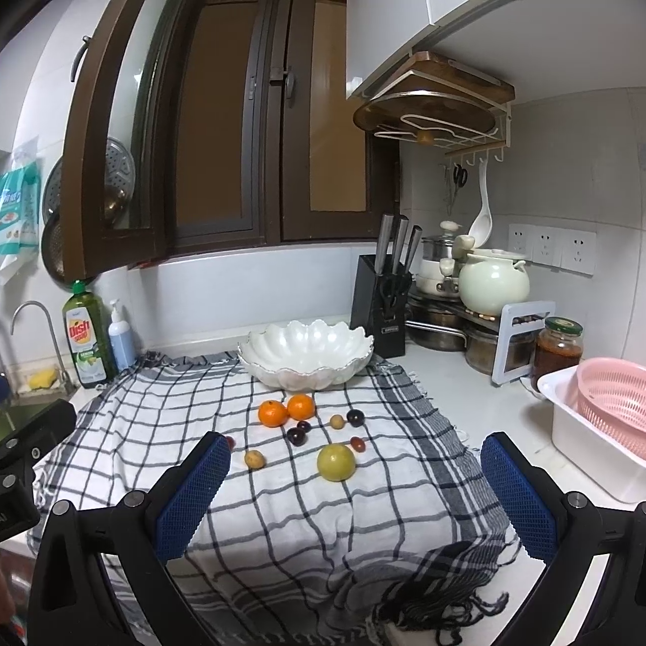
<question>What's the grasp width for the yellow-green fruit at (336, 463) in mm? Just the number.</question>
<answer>48</answer>
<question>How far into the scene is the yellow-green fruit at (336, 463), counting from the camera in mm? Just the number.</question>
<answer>353</answer>
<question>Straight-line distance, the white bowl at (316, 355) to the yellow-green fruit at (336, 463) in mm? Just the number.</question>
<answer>388</answer>
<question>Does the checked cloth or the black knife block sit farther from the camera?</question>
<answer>black knife block</answer>
